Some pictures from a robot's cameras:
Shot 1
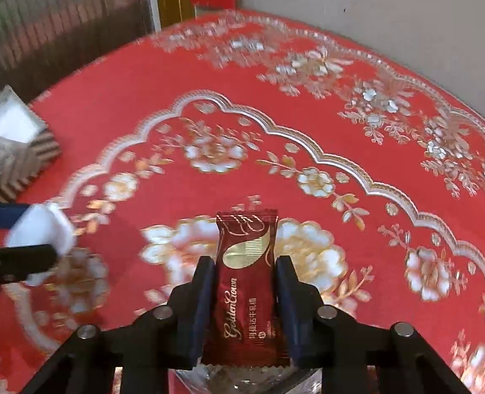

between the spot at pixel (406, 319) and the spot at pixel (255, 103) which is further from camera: the spot at pixel (255, 103)
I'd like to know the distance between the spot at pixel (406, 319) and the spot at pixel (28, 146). 33.6 cm
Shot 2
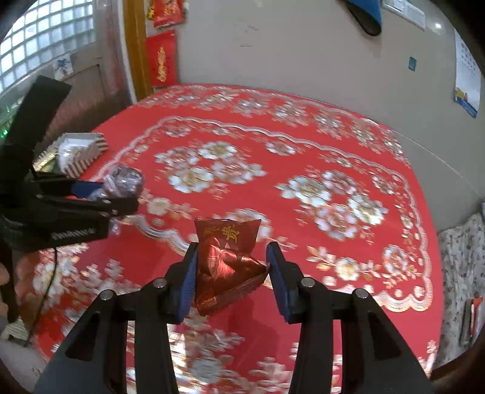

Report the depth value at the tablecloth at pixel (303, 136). 33.7 cm
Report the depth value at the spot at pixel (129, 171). 17.5 cm
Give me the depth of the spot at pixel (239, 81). 57.1 cm
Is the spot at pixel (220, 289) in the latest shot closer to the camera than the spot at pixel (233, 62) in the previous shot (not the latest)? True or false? true
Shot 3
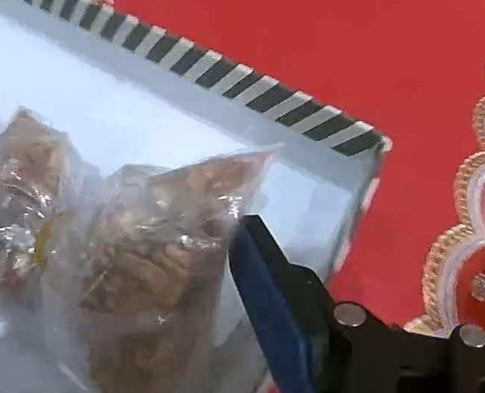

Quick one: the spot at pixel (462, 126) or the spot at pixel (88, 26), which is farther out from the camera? the spot at pixel (462, 126)
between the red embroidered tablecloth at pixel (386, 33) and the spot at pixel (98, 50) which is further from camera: the red embroidered tablecloth at pixel (386, 33)
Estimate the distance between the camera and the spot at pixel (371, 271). 17.3 cm
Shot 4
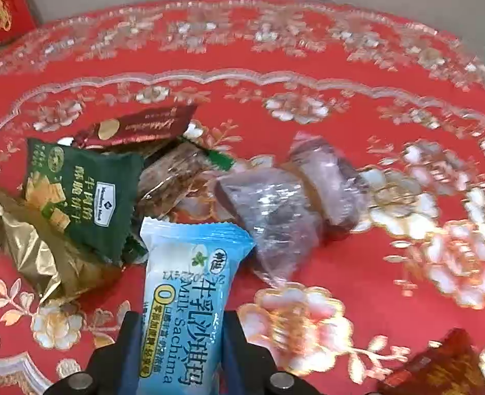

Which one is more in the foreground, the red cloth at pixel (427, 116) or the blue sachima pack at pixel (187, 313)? the blue sachima pack
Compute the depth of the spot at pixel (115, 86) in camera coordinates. 26.7 cm
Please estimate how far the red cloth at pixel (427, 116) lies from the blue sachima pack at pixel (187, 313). 25.8 cm
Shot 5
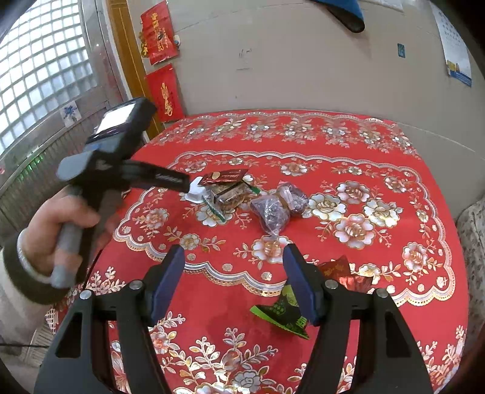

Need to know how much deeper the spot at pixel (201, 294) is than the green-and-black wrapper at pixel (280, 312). 5.3 cm
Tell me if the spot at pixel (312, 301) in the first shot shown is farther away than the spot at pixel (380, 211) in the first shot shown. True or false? false
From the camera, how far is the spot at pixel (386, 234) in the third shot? 18.1 cm
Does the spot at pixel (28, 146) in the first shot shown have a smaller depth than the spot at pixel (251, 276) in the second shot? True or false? false
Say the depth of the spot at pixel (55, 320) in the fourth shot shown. 12.6 cm
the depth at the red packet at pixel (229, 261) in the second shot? 10.1 cm
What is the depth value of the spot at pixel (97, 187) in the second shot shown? 16.7 cm
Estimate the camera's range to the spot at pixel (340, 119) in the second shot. 41.7 cm
